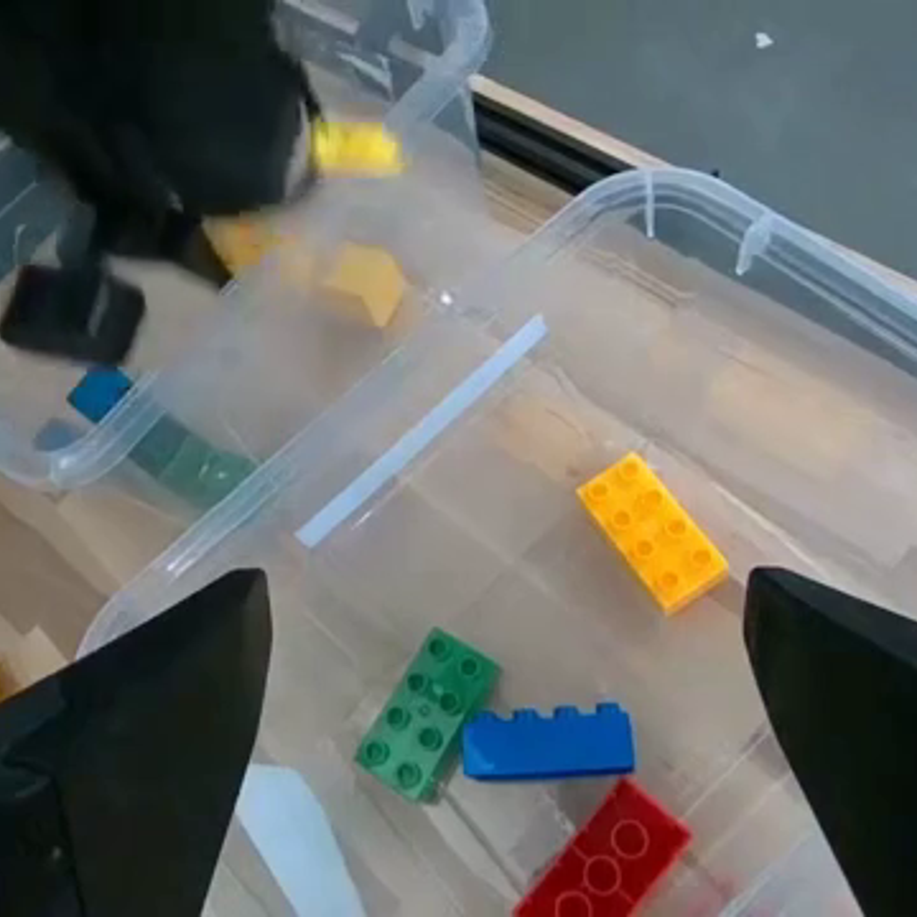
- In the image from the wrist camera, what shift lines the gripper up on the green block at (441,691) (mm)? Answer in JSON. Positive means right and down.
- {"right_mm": -9, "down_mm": 158}
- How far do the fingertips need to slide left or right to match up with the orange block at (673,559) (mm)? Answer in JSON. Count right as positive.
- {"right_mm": 88}
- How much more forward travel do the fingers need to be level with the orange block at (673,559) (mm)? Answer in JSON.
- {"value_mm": 215}
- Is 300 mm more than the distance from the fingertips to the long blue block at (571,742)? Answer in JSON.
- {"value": true}
